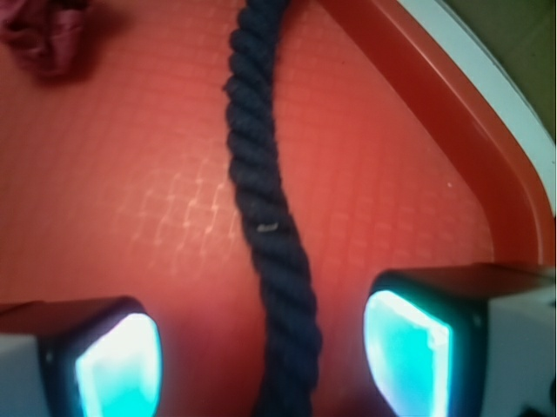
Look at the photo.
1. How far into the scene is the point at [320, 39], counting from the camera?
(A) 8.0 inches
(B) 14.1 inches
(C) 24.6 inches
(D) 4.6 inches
(D) 4.6 inches
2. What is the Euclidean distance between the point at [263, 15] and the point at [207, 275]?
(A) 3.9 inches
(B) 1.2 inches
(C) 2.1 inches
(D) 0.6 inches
(A) 3.9 inches
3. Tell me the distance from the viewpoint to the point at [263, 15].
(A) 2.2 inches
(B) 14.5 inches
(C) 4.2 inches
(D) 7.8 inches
(C) 4.2 inches
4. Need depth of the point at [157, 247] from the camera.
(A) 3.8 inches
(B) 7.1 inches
(A) 3.8 inches
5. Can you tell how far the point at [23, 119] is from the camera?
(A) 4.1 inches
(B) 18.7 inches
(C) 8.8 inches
(A) 4.1 inches
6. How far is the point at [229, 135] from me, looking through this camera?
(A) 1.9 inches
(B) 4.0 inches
(B) 4.0 inches
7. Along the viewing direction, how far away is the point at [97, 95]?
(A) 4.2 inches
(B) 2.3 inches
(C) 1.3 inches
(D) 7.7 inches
(A) 4.2 inches
